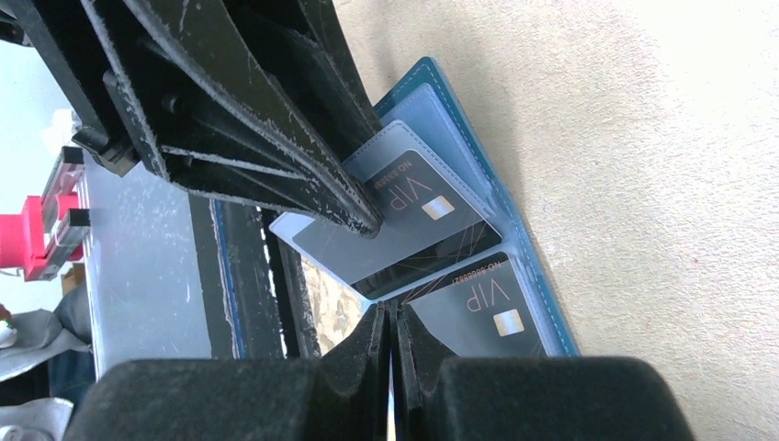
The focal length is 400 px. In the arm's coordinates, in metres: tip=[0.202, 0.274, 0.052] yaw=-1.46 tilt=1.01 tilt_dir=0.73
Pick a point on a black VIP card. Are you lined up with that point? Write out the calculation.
Black VIP card: at (434, 233)
Spot straight below the gripper: (444, 309)
Error right in the picture ≈ 0.003 m
Error up in the picture ≈ 0.033 m
Picture right, in the arm's axes = (cos(yaw), sin(yaw)) = (cos(-1.46), sin(-1.46)) = (0.111, -0.994)
Picture up, in the arm's axes = (-sin(yaw), cos(yaw)) = (0.994, 0.111)
Move = error right · picture right + error up · picture up = 0.003 · (0.111, -0.994) + 0.033 · (0.994, 0.111) = (0.033, 0.001) m
New position = tip + move = (0.202, 0.274) + (0.033, 0.001) = (0.235, 0.275) m
Distance to move = √(0.033² + 0.001²) = 0.033 m
Lined up (within 0.02 m)? 0.033 ≥ 0.02, so no
